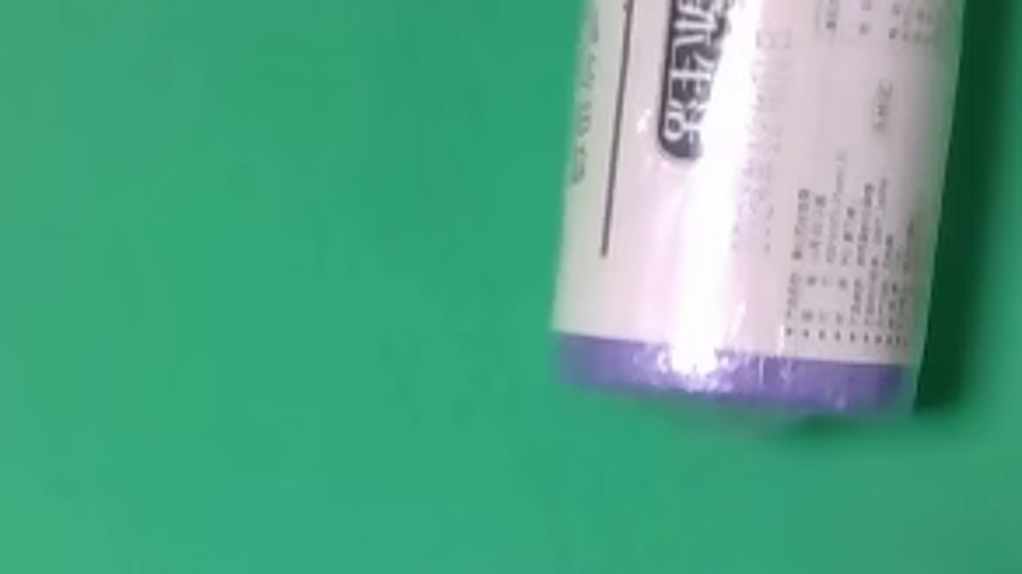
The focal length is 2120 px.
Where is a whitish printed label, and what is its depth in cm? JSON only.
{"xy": [771, 33], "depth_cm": 33.4}
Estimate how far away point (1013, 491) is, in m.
0.40
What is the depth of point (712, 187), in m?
0.34
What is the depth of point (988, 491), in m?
0.40
